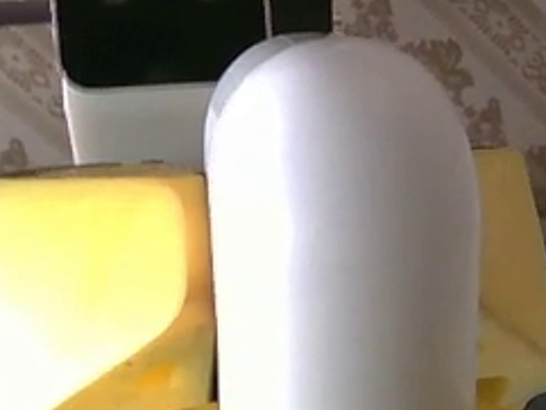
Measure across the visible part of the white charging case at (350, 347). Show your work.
Physical size ≈ 2.1 cm
Opposite edges: (218, 347), (476, 347)
Apparent size = 476 - 218 = 258 px
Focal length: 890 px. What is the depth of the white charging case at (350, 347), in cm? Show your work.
Depth = focal length × physical size / apparent size = 890 × 2.1 / 258 = 7.2 cm
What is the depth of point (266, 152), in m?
0.068
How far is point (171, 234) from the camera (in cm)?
8.8
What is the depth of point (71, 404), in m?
0.094
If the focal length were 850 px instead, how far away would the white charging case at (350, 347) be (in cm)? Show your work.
Depth = focal length × physical size / apparent size = 850 × 2.1 / 258 = 6.9 cm
